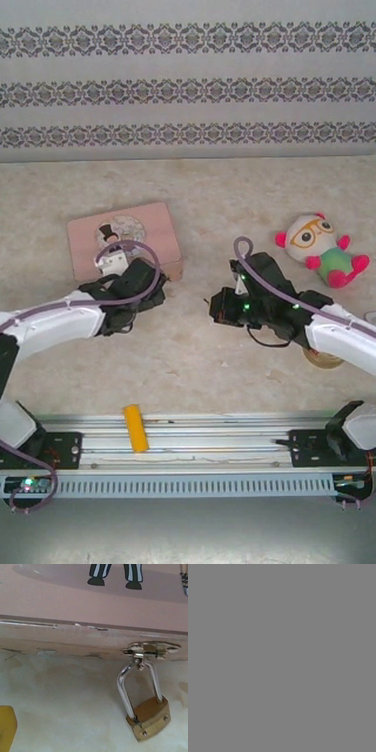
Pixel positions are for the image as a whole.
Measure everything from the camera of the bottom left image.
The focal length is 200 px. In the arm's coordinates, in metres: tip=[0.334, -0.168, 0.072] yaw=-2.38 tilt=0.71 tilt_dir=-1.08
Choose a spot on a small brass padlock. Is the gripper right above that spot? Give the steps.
Small brass padlock: pixel (149, 718)
Going straight down, the gripper lands at: (98, 707)
Error right in the image ≈ 0.029 m
Error up in the image ≈ -0.006 m
Image right, in the arm's axes = (cos(yaw), sin(yaw)) = (cos(-2.38), sin(-2.38)) = (-0.724, -0.690)
Image up, in the arm's axes = (-sin(yaw), cos(yaw)) = (0.690, -0.724)
Move = error right * image right + error up * image up = 0.029 * (-0.724, -0.690) + (-0.006) * (0.690, -0.724) = (-0.025, -0.016) m
Goal = tip + move = (0.334, -0.168) + (-0.025, -0.016) = (0.309, -0.184) m
Length of the move = sqrt((-0.025)^2 + (-0.016)^2) = 0.030 m
Lined up (within 0.02 m)? 0.030 >= 0.02, so no
